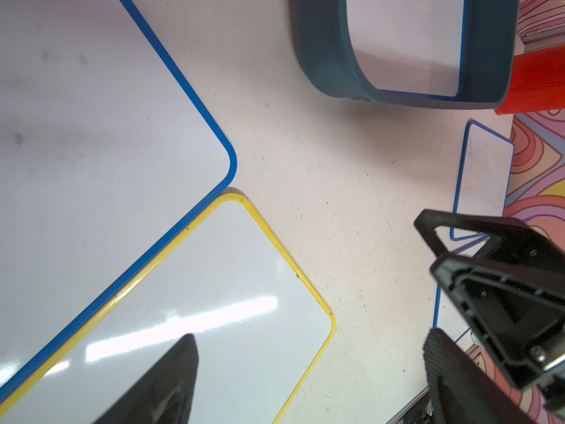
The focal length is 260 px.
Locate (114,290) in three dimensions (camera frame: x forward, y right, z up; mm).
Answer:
(178, -108, -47)

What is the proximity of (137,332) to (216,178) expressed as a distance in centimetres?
11.5

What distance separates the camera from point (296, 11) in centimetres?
20.6

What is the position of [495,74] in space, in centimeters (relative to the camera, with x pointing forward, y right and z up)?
(34.0, 30.3, 18.3)

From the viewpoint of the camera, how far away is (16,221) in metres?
0.147

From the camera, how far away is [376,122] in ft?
0.974

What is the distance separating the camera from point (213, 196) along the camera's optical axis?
7.99 inches

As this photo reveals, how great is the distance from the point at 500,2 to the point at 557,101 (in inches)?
9.27

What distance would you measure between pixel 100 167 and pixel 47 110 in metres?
0.035

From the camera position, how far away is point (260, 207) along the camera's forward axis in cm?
22.8

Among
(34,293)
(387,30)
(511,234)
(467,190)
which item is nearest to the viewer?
(34,293)

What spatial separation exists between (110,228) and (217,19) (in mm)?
151

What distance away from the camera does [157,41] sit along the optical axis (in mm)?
166

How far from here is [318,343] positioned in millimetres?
299

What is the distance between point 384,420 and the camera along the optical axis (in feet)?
1.384

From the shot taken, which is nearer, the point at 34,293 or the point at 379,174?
the point at 34,293

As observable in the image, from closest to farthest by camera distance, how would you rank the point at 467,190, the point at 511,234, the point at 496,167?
the point at 511,234 → the point at 467,190 → the point at 496,167

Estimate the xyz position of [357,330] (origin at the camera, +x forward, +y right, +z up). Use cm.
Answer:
(34.0, 10.1, -14.7)

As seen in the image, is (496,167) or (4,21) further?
(496,167)

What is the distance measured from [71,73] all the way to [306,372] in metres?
0.316

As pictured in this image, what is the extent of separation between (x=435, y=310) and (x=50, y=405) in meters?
0.528

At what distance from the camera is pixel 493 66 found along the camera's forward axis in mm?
342

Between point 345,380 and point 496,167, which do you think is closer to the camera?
point 345,380
